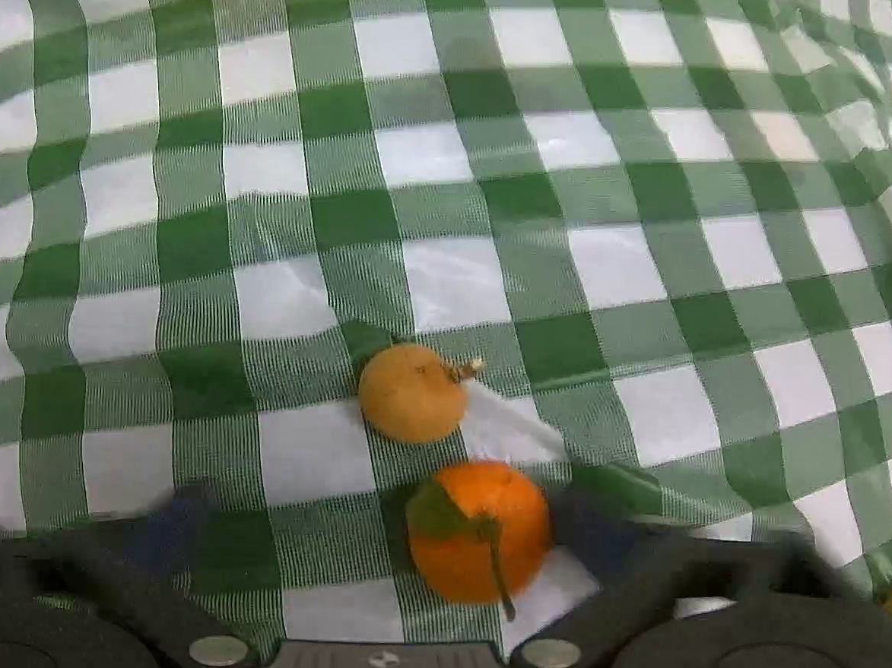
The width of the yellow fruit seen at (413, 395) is 1.2 inches.
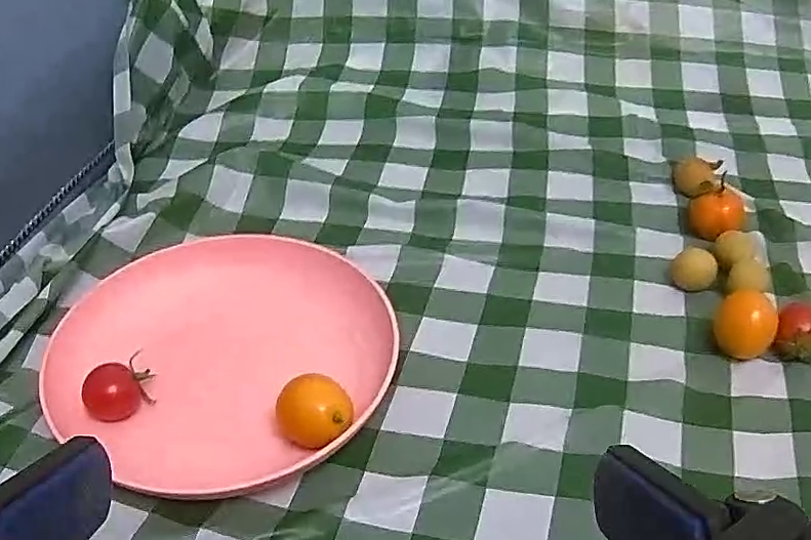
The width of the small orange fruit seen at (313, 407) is 1.5 inches.
